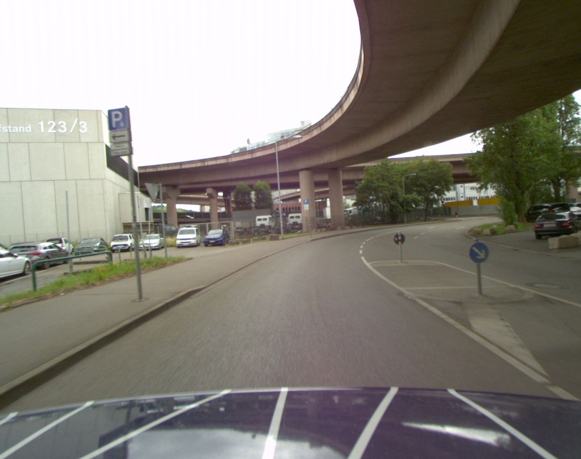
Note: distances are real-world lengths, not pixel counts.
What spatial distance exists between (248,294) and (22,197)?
4098 centimetres

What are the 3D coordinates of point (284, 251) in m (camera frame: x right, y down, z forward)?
(-0.39, 1.18, 17.30)

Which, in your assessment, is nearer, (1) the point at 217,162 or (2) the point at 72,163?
(2) the point at 72,163

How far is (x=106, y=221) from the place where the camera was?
1505 inches

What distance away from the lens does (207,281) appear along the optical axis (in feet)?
29.9

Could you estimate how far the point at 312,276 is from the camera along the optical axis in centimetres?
978

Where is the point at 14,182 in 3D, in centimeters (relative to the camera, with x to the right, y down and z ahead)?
(-3091, -528, 3568)

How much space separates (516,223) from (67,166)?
152 feet

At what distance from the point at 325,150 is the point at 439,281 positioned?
33.3 m

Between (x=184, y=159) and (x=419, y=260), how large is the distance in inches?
2092

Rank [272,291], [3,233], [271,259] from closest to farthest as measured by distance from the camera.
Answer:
[272,291] < [271,259] < [3,233]

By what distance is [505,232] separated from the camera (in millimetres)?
24984

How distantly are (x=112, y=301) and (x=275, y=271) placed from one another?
5293 mm

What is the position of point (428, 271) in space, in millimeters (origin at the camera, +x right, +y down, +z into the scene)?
(4322, 1323, 10364)

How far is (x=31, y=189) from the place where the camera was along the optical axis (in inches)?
1423

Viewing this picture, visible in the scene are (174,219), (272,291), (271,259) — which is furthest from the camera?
(174,219)

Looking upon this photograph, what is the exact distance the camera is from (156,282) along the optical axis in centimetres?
901

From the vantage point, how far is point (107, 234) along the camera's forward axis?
39.2 meters

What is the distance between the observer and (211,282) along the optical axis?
29.6 ft

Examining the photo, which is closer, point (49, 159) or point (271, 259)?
point (271, 259)

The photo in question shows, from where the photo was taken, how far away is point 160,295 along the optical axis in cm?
733

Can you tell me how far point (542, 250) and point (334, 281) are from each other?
36.3ft

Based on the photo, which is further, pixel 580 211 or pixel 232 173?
pixel 232 173
